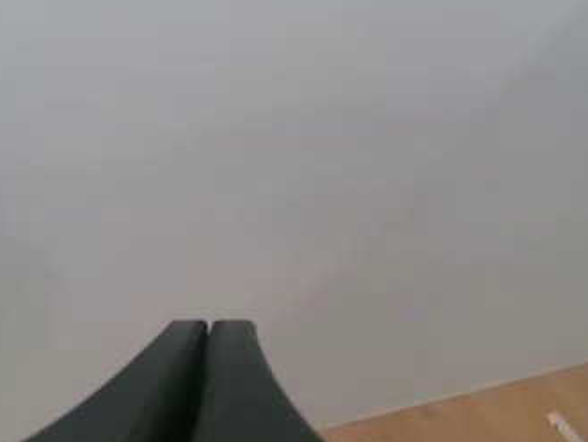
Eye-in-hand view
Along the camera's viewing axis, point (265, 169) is 59.3 centimeters out.
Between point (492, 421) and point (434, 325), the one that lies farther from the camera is point (434, 325).
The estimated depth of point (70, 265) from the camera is 59.0 centimeters.
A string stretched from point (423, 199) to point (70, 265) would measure 32.2 centimeters.
